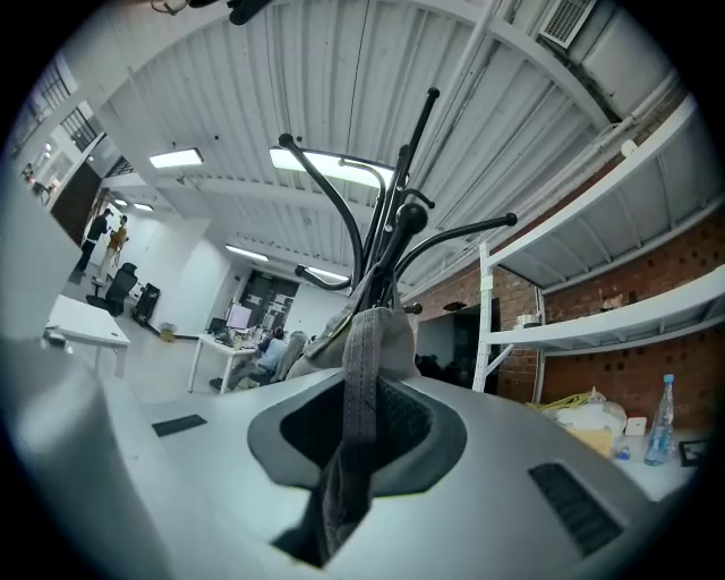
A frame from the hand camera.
Operator: camera to the surface at (239, 256) distance pls
Robot: 448 cm.
Operator: How far does the surface at (237, 220) sit from the surface at (338, 221)?
Robot: 236 cm.
Operator: Determine whether the surface at (237, 220) is positioned at a distance of less than 470 cm from the camera. Reply YES or NO.
Robot: YES.
Operator: 300 cm — is the surface at (489, 211) closer than that to the camera? Reply YES or NO.
Robot: YES.
Operator: What's the camera depth reading for the surface at (289, 304)?
Robot: 454 cm.
Operator: The surface at (338, 221) closer than the surface at (504, 201)? Reply YES or NO.
Robot: NO.
Operator: Depth estimate for the surface at (344, 267), please.
Robot: 390 cm.
